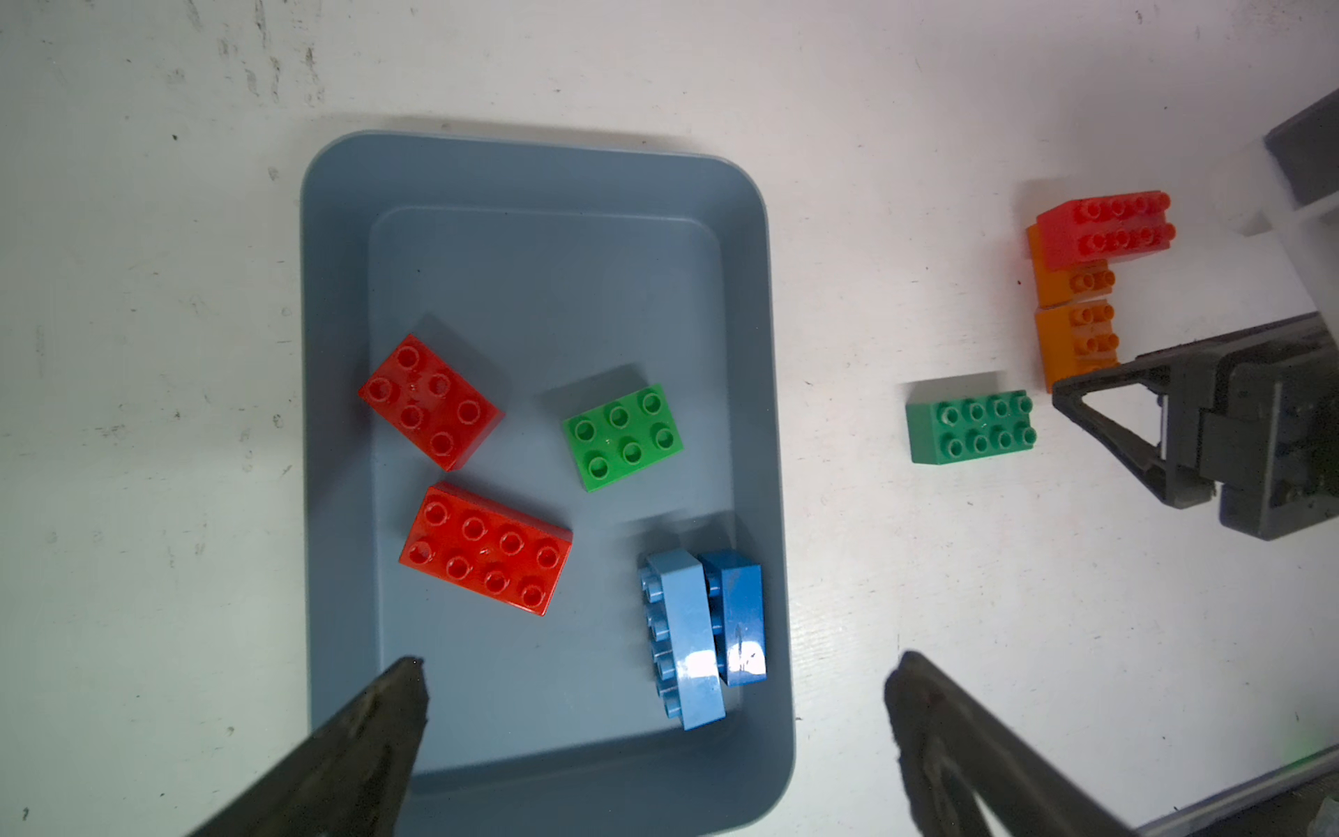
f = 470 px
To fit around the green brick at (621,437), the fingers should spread 1.2 inches.
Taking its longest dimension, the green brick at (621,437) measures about 1.9 inches.
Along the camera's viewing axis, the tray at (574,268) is 9.1 inches out.
